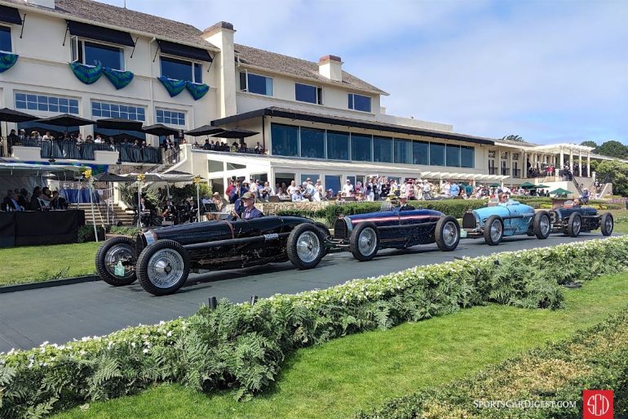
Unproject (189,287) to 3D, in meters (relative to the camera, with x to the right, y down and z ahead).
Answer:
(-2.23, 1.40, 8.72)

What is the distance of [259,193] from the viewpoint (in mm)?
22719

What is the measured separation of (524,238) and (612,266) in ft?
18.7

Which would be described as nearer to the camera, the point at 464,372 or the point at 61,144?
the point at 464,372

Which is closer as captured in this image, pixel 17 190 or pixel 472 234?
pixel 472 234

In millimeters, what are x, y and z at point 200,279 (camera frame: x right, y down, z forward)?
(-2239, 1380, 9578)

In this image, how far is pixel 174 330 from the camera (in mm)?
4844

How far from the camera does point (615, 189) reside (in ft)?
212

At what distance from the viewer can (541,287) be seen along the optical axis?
7309 millimetres

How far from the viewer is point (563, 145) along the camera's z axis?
56750 mm

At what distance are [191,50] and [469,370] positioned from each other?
30.8m

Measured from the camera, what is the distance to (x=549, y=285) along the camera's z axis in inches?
291

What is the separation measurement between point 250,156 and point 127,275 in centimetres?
1984

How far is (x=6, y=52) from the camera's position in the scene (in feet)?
80.0

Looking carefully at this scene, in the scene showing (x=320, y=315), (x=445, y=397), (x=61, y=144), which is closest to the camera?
(x=445, y=397)

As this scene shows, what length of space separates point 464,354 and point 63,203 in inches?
734

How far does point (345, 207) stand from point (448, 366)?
16.2 m

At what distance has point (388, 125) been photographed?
3831 centimetres

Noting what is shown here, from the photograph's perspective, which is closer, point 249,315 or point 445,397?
point 445,397

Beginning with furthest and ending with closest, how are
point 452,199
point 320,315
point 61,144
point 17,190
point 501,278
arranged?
point 452,199 > point 61,144 > point 17,190 > point 501,278 > point 320,315

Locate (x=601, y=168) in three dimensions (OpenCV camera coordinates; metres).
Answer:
(39.42, -5.59, 66.75)

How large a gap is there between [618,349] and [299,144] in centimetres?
2974

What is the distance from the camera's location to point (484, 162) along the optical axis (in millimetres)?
49594
